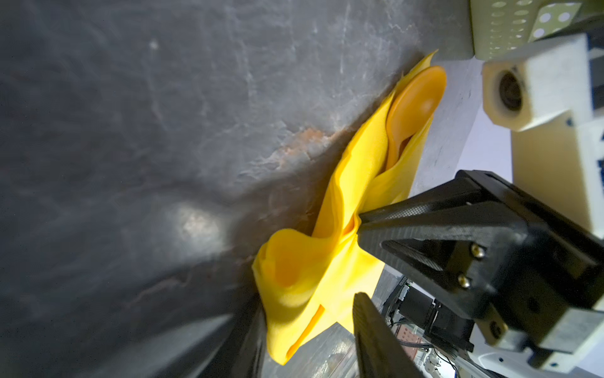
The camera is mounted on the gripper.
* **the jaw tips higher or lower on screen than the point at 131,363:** higher
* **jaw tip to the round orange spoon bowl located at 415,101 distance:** 125 millimeters
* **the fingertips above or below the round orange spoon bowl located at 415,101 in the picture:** below
